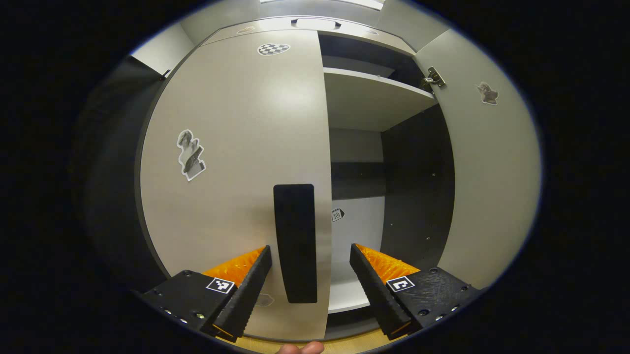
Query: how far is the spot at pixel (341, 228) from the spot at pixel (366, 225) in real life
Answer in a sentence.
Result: That's roughly 8.0 cm.
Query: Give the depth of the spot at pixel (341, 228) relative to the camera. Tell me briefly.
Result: About 42.9 cm from the camera.
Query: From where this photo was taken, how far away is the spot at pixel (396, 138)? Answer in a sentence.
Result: The spot at pixel (396, 138) sits about 35.0 cm away.
